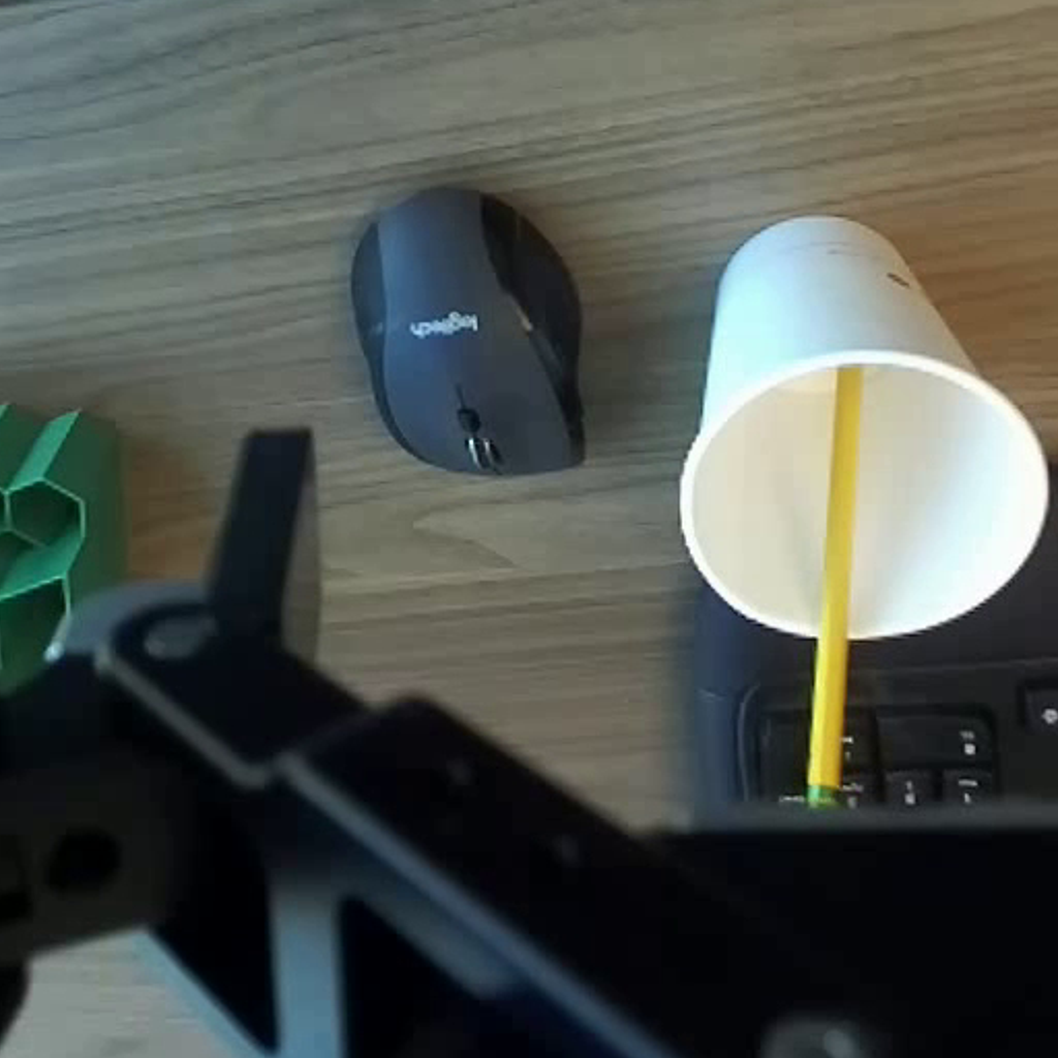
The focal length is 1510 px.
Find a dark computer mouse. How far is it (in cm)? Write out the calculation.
Pixel: (468, 308)
Endpoints: (462, 190), (471, 473)
Span in the image = √((471 − 462)² + (473 − 190)²) = 283 px
Real span ≈ 8.9 cm
Distance from the camera = focal length × real span / span in the image = 1510 × 8.9 / 283 = 47.5 cm
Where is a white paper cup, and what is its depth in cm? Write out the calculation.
Pixel: (825, 304)
Endpoints: (690, 555), (959, 349)
Span in the image = √((959 − 690)² + (555 − 349)²) = 339 px
Real span ≈ 8.6 cm
Distance from the camera = focal length × real span / span in the image = 1510 × 8.6 / 339 = 38.3 cm
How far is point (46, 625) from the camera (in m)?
0.51
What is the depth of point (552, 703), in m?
0.57
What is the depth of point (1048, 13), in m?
0.43
